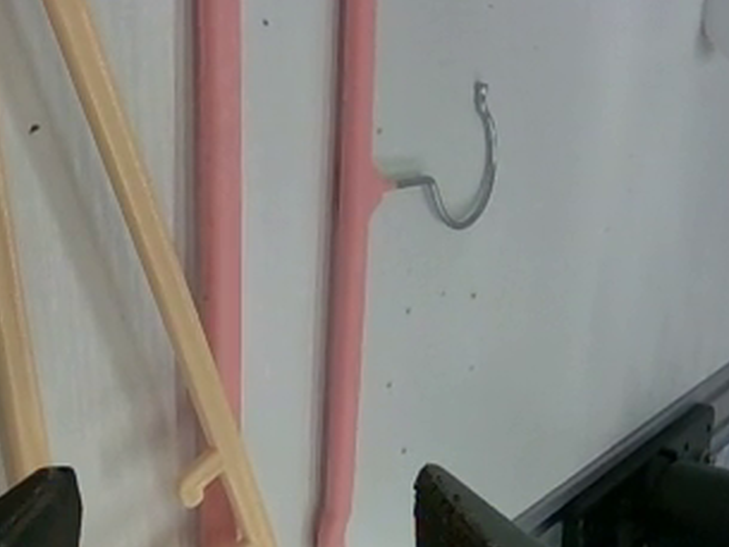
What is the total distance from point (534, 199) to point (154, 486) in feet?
0.720

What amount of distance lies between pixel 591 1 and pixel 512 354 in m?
0.151

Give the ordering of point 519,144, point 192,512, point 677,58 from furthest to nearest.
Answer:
point 677,58
point 519,144
point 192,512

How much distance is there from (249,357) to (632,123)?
27.3cm

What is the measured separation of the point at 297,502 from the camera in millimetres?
304

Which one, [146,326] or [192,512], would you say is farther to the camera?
[192,512]

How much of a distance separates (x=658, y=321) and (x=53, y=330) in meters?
0.413

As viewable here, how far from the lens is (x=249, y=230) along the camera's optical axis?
0.266 m

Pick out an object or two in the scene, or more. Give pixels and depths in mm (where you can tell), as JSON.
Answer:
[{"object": "pink hanger", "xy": [216, 158]}, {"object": "peach bars", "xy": [5, 273], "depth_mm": 197}]

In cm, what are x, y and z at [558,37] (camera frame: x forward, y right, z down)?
(39.9, 7.6, -9.4)

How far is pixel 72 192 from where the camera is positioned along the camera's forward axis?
215mm

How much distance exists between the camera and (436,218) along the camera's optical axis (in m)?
0.346

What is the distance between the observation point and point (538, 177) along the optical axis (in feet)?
1.330

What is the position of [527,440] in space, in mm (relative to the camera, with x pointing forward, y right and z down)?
(441, 74, 78)

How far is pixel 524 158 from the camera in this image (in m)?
0.393

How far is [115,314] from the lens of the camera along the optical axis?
0.754 feet

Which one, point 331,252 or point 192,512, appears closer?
point 192,512

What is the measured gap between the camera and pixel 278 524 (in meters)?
0.297
